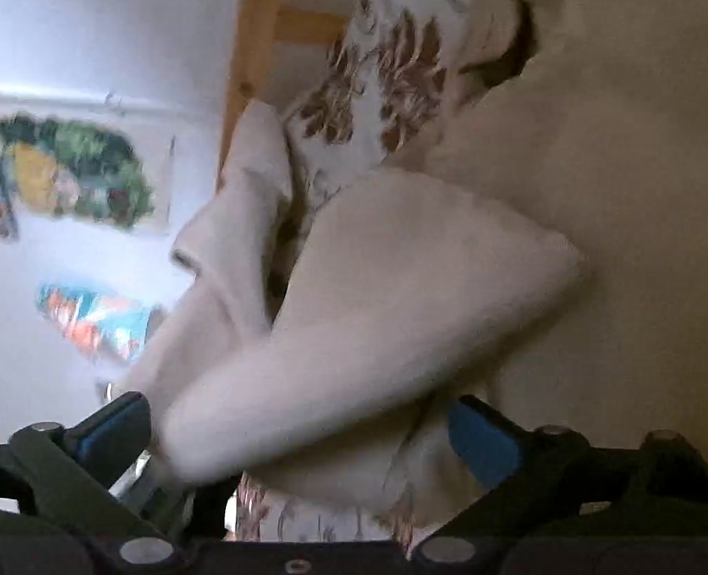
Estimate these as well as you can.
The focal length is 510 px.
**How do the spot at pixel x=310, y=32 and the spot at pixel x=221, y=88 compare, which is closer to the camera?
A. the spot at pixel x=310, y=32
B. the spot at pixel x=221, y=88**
A

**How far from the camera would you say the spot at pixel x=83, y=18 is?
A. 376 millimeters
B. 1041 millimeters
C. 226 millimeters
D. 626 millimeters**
D

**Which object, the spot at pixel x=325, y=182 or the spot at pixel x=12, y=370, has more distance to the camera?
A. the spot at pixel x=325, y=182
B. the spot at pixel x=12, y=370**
B

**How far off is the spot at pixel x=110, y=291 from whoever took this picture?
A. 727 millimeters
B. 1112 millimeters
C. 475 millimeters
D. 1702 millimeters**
B

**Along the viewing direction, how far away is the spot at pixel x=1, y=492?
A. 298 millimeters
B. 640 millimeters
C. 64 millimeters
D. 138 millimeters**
C

